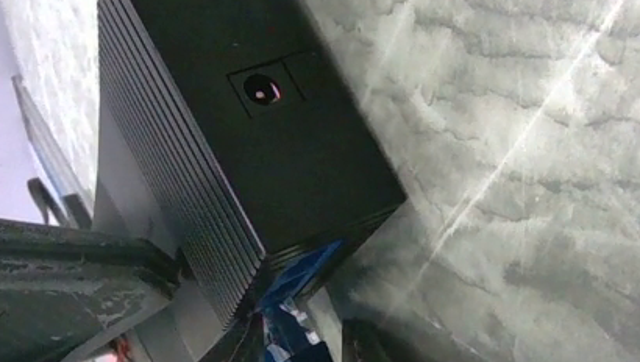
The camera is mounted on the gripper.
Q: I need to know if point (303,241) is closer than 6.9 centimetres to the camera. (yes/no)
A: no
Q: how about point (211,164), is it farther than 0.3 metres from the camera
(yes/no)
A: no
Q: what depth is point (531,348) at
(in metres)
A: 0.099
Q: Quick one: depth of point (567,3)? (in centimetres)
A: 7.8
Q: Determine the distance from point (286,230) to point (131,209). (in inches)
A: 3.2
